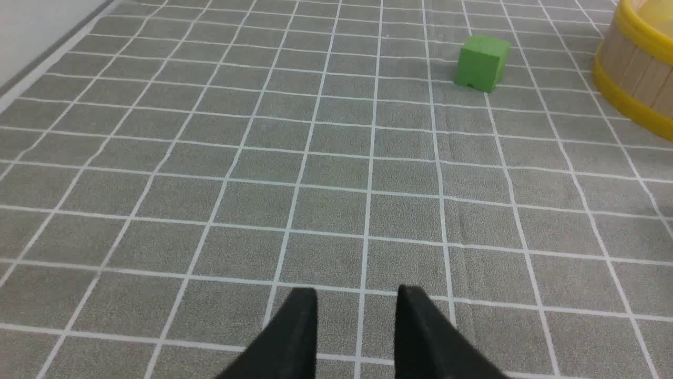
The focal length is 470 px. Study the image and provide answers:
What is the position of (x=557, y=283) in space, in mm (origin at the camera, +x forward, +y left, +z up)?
(268, -122, -50)

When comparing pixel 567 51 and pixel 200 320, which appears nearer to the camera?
pixel 200 320

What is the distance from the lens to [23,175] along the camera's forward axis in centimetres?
31.4

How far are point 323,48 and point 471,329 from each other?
0.320 metres

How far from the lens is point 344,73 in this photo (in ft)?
1.418

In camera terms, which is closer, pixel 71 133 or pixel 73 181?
pixel 73 181

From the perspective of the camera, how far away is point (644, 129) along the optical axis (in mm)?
385

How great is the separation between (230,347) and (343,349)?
0.180 feet

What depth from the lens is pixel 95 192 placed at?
30.5cm

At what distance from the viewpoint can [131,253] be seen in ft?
0.887

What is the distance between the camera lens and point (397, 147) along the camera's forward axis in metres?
0.353

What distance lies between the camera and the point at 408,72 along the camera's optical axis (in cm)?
43.9

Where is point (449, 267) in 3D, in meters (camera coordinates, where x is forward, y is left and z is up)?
(0.273, -0.063, -0.041)

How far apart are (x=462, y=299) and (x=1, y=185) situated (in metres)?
0.295

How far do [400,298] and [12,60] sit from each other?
444mm

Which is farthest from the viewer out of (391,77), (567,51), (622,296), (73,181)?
(567,51)

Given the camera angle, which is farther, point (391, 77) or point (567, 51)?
point (567, 51)

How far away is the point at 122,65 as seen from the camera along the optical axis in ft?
1.393

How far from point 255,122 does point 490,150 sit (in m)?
0.180

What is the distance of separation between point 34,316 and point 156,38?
31.2 centimetres

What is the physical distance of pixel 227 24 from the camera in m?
0.496

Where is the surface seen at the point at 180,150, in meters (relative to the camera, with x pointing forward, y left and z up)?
(0.340, 0.113, 0.032)

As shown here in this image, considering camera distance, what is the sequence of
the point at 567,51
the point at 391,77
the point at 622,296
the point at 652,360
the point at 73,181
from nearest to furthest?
the point at 652,360 → the point at 622,296 → the point at 73,181 → the point at 391,77 → the point at 567,51
